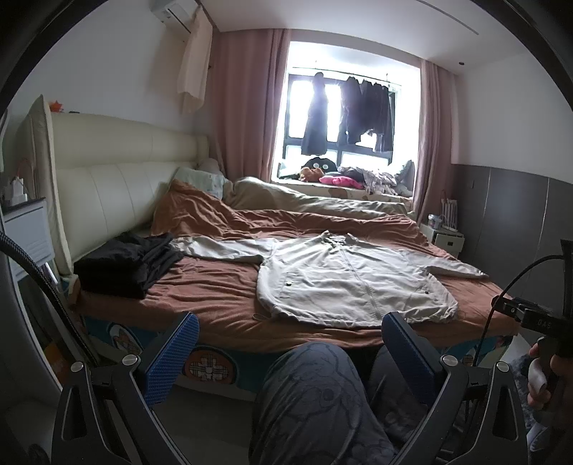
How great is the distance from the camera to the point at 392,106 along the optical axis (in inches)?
90.95

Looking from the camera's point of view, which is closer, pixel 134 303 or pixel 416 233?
pixel 134 303

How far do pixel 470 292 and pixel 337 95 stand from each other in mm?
2637

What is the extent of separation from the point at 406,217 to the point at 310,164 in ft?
5.263

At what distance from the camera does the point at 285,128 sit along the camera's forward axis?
9.073 feet

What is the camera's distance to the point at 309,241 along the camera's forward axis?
1009 millimetres

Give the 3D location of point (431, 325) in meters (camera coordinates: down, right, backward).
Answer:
(0.191, 0.356, -0.438)

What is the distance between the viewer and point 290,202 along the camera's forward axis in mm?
1524

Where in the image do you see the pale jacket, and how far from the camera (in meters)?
(351, 283), 0.571 meters

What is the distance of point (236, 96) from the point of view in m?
1.700

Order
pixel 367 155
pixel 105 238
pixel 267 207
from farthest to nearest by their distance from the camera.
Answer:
pixel 367 155 → pixel 267 207 → pixel 105 238

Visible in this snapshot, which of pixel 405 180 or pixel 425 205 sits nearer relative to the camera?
pixel 425 205

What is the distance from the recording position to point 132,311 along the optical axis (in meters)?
0.435

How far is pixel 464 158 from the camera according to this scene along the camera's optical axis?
1614mm

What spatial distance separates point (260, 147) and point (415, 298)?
1.814 metres

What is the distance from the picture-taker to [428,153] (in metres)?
1.725

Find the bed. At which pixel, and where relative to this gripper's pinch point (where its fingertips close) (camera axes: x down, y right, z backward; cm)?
[215,293], offset (8.5, -18.7, -41.9)

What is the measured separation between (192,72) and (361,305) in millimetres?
1818

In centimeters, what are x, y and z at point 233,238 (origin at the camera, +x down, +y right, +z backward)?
(-4.4, -25.3, -101.7)
